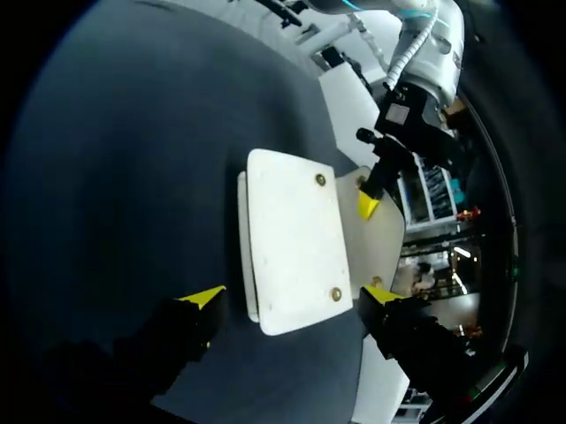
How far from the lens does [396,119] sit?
16.7 cm

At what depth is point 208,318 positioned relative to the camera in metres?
0.079

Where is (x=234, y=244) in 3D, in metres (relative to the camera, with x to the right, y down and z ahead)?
(-0.069, 0.030, 0.215)

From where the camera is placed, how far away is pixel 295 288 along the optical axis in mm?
184

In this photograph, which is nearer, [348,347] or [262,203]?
[262,203]

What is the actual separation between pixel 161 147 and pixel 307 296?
231mm

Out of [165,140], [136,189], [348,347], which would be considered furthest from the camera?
[348,347]

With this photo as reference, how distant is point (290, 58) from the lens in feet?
1.520

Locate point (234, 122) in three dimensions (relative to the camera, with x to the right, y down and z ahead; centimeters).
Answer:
(-8.7, -14.7, 24.7)

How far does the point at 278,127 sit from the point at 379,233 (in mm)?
259

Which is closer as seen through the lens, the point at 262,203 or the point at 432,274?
the point at 262,203

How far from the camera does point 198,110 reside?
20.0cm

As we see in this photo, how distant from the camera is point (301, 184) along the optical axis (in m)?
0.217

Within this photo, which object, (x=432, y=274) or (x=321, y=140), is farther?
(x=432, y=274)

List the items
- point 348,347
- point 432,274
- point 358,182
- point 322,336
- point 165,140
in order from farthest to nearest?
1. point 432,274
2. point 348,347
3. point 322,336
4. point 358,182
5. point 165,140

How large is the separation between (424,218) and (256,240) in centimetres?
267.0

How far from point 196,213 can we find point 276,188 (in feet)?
0.300

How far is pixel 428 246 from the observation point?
2104 millimetres

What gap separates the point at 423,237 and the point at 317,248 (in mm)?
2887

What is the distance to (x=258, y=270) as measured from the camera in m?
0.168

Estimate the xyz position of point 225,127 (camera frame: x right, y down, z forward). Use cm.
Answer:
(-9.6, -13.0, 23.1)

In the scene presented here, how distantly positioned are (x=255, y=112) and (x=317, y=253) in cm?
25.5

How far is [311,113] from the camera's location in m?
0.452
